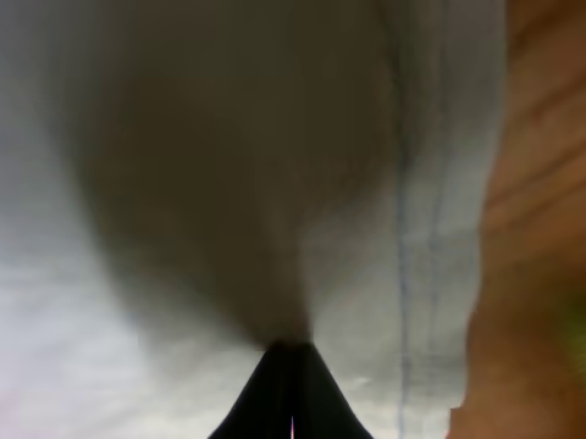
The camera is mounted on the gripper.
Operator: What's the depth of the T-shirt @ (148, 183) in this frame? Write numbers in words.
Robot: Seven centimetres
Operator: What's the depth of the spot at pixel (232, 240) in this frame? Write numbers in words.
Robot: Eight centimetres
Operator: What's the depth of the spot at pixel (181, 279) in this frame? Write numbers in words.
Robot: Eight centimetres
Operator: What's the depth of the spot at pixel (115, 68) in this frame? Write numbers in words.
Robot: Six centimetres
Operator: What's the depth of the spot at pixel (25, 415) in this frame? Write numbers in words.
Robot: Ten centimetres
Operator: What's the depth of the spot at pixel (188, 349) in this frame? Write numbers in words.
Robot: Ten centimetres
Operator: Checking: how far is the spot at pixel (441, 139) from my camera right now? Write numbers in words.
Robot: Seven centimetres
